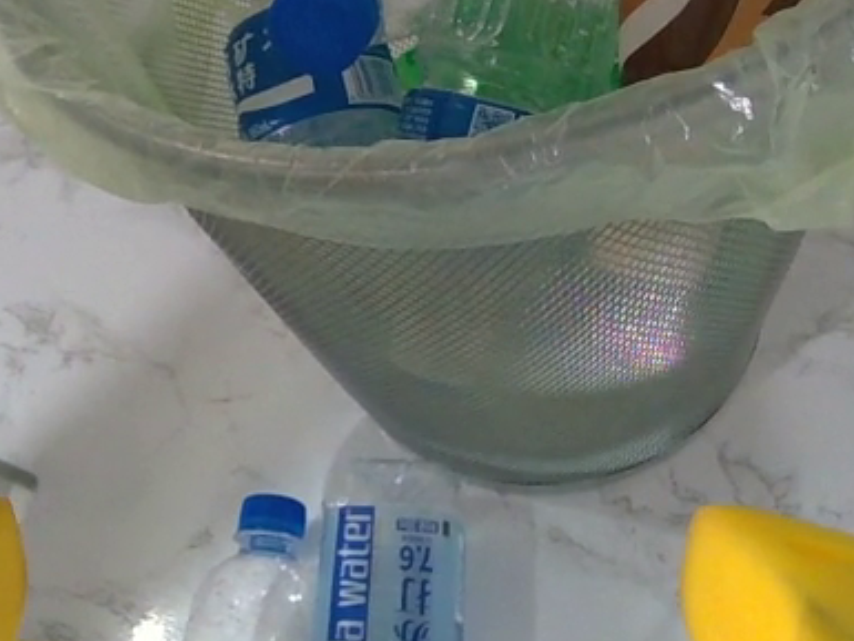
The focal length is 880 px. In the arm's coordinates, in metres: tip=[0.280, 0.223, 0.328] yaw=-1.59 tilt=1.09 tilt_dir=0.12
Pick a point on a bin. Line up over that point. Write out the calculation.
Bin: at (85, 96)
Spot straight below the gripper: below the picture
Error right in the picture ≈ -0.064 m
Error up in the picture ≈ 0.103 m
Picture right, in the arm's axes = (cos(yaw), sin(yaw)) = (cos(-1.59), sin(-1.59)) = (-0.019, -1.000)
Picture up, in the arm's axes = (-sin(yaw), cos(yaw)) = (1.000, -0.019)
Move = error right × picture right + error up × picture up = -0.064 × (-0.019, -1.000) + 0.103 × (1.000, -0.019) = (0.104, 0.062) m
Goal = tip + move = (0.280, 0.223) + (0.104, 0.062) = (0.384, 0.285) m
Length of the move = √(0.104² + 0.062²) = 0.121 m
Already lined up (within 0.02 m)? 0.121 ≥ 0.02, so no
